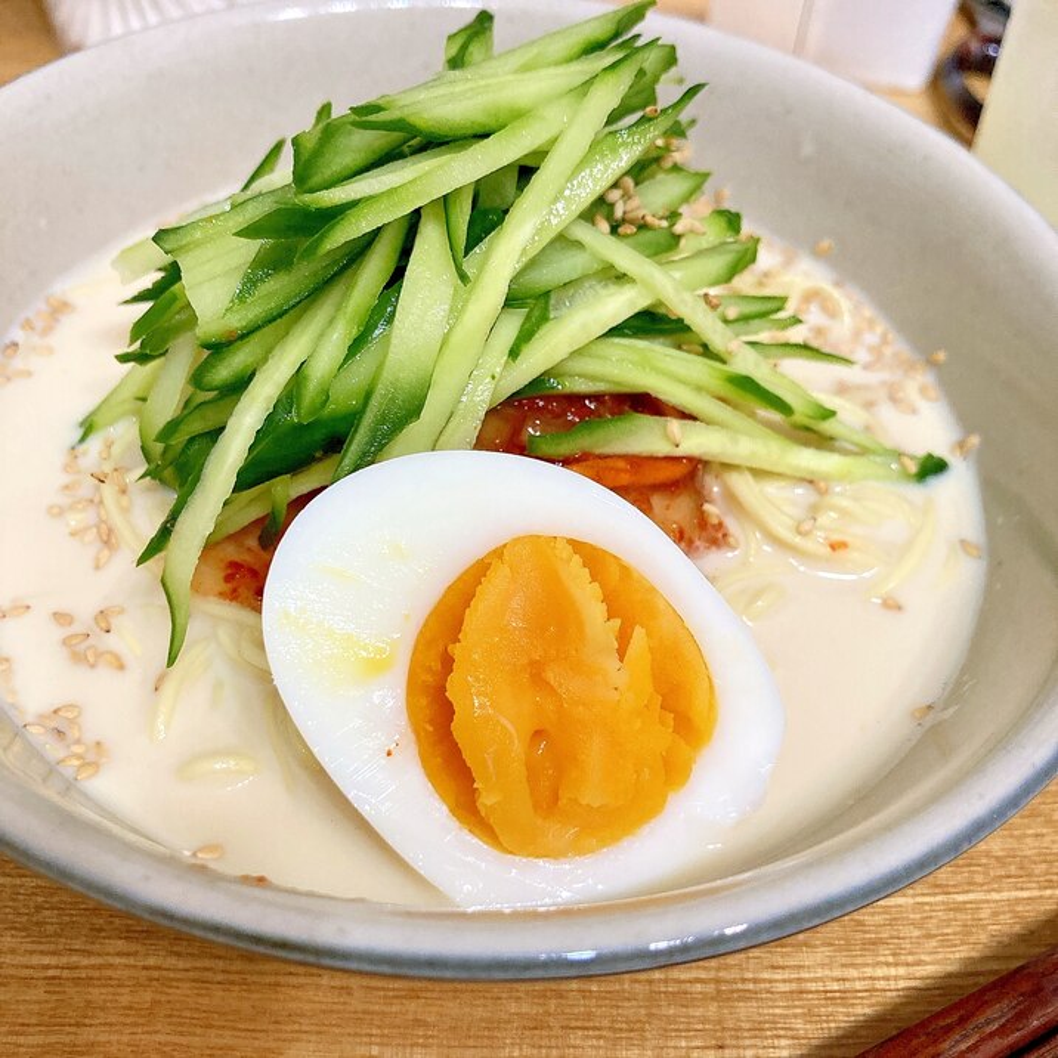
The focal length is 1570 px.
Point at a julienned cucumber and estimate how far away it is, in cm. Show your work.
Pixel: (724, 449)
Opposite edges: (529, 438), (940, 470)
Span in pixels = sqrt((940 - 529)^2 + (470 - 438)^2) = 412 px
Actual span: about 4.7 cm
Depth = focal length * actual span / span in pixels = 1570 * 4.7 / 412 = 17.9 cm
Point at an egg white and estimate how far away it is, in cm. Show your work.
Pixel: (383, 612)
Opposite edges: (290, 532), (729, 825)
Span in pixels = sqrt((729 - 290)^2 + (825 - 532)^2) = 528 px
Actual span: about 5.2 cm
Depth = focal length * actual span / span in pixels = 1570 * 5.2 / 528 = 15.5 cm
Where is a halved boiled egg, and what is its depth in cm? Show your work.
Pixel: (516, 678)
Opposite edges: (290, 528), (733, 820)
Span in pixels = sqrt((733 - 290)^2 + (820 - 528)^2) = 531 px
Actual span: about 5.1 cm
Depth = focal length * actual span / span in pixels = 1570 * 5.1 / 531 = 15.1 cm
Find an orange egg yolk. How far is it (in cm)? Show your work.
Pixel: (556, 699)
Opposite edges: (532, 537), (579, 853)
Span in pixels = sqrt((579 - 532)^2 + (853 - 537)^2) = 319 px
Actual span: about 3.1 cm
Depth = focal length * actual span / span in pixels = 1570 * 3.1 / 319 = 15.3 cm
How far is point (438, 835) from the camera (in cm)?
14.8
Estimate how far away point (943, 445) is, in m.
0.200
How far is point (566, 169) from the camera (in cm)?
17.4
